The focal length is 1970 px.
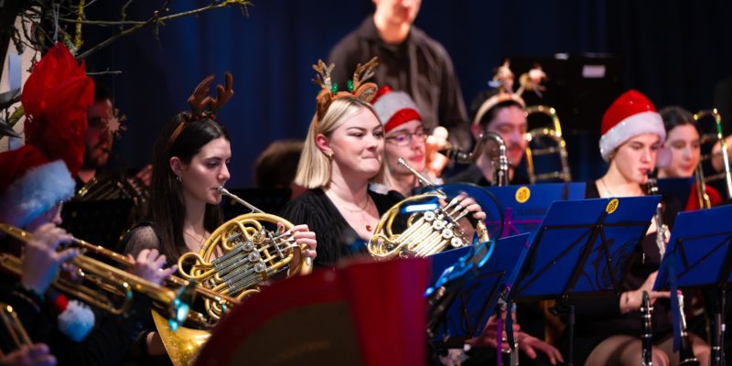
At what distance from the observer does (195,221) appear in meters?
8.24

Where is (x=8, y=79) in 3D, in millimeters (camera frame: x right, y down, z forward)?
(-1439, -418, 7937)

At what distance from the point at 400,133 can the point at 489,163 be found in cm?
204

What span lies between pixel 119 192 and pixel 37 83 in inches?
159

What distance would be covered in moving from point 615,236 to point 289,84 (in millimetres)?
6059

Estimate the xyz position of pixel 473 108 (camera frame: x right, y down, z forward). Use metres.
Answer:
(0.79, -0.54, 14.39)

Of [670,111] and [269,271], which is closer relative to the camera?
[269,271]

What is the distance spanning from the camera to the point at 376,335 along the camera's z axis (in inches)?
172

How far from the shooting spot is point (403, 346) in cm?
440

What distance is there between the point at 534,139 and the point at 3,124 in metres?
11.7

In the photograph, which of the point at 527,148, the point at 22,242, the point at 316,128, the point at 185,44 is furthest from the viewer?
the point at 527,148

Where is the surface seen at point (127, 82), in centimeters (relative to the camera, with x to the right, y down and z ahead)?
(-141, -59, 1164)

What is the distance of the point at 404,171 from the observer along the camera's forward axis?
11.1m

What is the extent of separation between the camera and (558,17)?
17.2 metres

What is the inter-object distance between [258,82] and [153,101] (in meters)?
1.88

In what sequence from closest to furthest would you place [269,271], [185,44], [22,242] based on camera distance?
[22,242], [269,271], [185,44]

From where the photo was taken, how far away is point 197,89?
8109mm

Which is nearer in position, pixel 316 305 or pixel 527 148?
pixel 316 305

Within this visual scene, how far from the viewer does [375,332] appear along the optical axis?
4.37 metres

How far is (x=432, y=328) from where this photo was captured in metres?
5.55

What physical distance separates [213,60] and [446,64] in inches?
111

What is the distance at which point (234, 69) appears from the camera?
13758mm

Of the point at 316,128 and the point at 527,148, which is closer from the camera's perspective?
the point at 316,128
